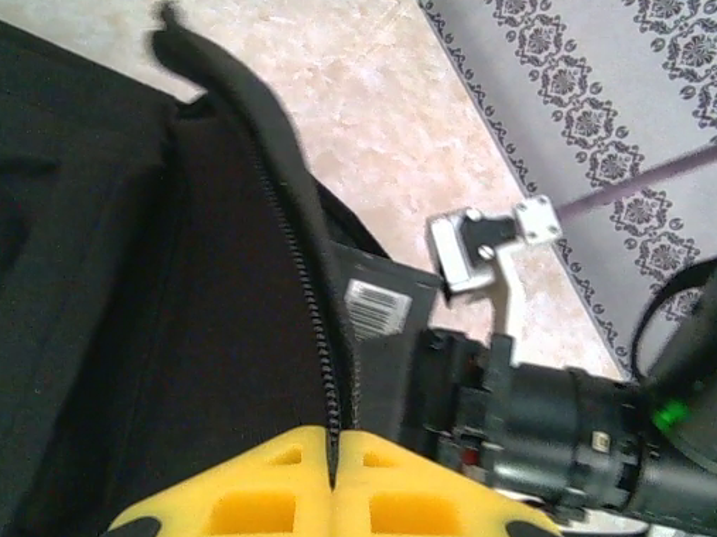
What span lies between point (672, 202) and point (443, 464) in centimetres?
53.8

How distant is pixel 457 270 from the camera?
255 mm

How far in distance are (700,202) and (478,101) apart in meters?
0.304

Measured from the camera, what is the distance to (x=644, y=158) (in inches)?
25.02

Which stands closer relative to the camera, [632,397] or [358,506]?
[358,506]

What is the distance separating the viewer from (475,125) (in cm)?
67.5

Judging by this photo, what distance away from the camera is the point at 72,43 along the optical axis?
1.415 ft

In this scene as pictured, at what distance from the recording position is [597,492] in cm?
22.4

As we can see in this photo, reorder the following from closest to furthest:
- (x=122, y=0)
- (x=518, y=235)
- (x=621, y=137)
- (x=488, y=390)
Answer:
(x=488, y=390)
(x=518, y=235)
(x=122, y=0)
(x=621, y=137)

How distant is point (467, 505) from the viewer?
0.069 metres

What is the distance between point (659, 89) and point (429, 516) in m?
0.654

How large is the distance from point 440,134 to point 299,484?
1.961 feet

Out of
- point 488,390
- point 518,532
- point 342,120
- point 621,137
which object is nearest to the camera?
point 518,532

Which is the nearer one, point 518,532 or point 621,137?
point 518,532

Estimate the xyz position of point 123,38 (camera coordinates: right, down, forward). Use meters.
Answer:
(-0.201, -0.197, 0.459)

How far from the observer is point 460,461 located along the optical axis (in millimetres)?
215

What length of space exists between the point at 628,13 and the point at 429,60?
0.218 m

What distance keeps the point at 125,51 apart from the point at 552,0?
490 mm

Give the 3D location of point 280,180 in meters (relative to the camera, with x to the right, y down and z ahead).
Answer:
(-0.017, -0.020, 0.123)

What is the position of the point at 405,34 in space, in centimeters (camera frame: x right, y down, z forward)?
(5.6, -28.3, 66.9)

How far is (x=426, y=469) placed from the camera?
7.8 cm

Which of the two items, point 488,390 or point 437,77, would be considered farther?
point 437,77

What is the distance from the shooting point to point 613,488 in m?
0.224
